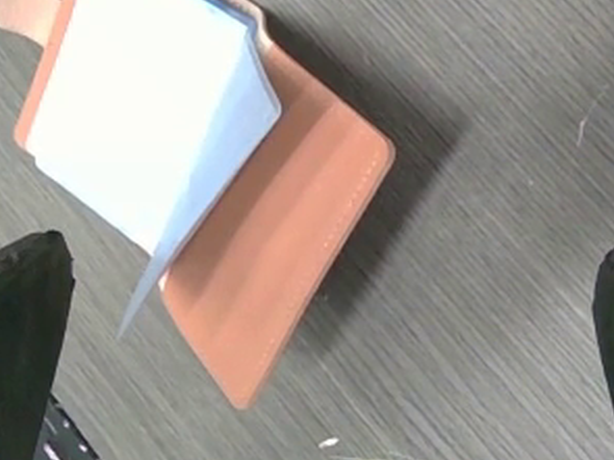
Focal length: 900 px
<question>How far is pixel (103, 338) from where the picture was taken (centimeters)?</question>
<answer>37 centimeters.</answer>
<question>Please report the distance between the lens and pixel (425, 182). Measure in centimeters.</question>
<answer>29 centimeters.</answer>
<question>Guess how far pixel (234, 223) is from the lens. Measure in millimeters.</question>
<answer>284 millimeters.</answer>
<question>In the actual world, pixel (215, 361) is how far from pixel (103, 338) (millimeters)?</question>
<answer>87 millimeters.</answer>
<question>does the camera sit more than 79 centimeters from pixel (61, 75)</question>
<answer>No.</answer>
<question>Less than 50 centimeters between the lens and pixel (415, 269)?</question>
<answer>Yes.</answer>
